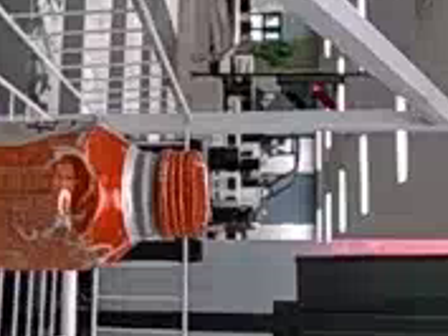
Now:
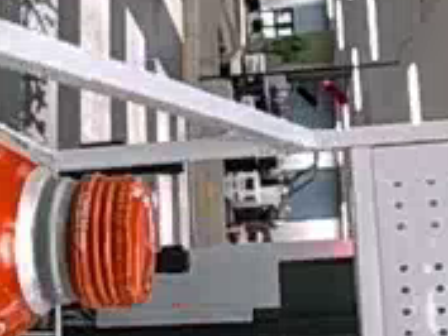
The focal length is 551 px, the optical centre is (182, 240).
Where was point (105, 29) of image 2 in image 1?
[108, 12]
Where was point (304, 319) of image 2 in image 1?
[320, 314]
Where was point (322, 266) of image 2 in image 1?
[338, 263]
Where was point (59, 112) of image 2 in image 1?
[60, 96]
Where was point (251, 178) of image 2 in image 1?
[233, 178]
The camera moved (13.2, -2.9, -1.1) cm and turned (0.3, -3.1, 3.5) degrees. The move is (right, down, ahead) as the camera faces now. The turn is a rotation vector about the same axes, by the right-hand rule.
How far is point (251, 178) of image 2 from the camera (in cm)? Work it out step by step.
Match in image 1: (233, 178)
Lens distortion: small
Without the rotation = (233, 178) rotated by (-0.3, 3.1, -3.5) degrees = (259, 177)
Parallax in x = 259 - 251 = 8 px, too small to triangulate
Depth by eye ~ 835.5 cm
